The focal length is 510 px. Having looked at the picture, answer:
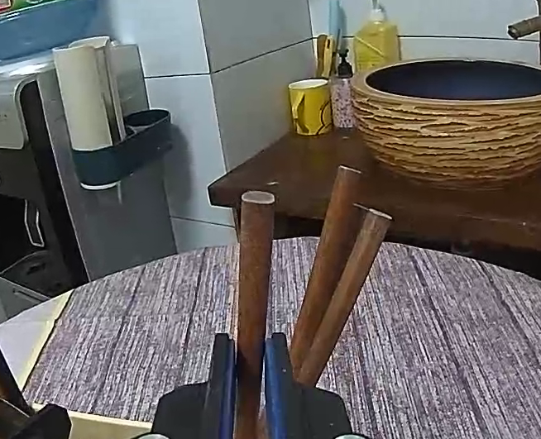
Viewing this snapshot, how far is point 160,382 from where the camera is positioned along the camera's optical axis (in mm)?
436

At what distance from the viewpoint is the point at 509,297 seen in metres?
0.49

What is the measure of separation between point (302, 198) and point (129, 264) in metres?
0.39

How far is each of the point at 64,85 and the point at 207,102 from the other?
0.26 m

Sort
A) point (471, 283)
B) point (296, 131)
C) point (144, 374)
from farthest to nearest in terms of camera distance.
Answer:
point (296, 131) → point (471, 283) → point (144, 374)

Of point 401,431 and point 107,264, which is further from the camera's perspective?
point 107,264

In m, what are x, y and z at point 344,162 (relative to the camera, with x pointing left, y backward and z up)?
(-0.130, -0.888, 0.100)

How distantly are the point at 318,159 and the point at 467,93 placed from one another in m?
0.32

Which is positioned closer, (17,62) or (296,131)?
(17,62)

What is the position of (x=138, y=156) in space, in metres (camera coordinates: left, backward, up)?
(0.216, -0.813, 0.103)

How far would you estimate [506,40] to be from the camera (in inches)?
36.16

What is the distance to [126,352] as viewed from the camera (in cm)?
48.2

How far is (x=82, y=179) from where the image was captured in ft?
2.58

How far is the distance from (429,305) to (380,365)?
3.99 inches

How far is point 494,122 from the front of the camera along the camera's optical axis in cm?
62.5

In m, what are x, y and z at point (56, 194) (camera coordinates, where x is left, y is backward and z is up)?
(0.352, -0.788, 0.041)

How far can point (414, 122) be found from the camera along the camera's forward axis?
2.207ft

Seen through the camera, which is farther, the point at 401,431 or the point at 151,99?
the point at 151,99

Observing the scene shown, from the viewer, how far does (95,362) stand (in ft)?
1.55

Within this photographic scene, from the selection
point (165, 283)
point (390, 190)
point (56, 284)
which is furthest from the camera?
point (56, 284)

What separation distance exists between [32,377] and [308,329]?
0.40m

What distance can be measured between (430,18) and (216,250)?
70.2 centimetres

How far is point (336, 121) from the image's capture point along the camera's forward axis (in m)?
1.04
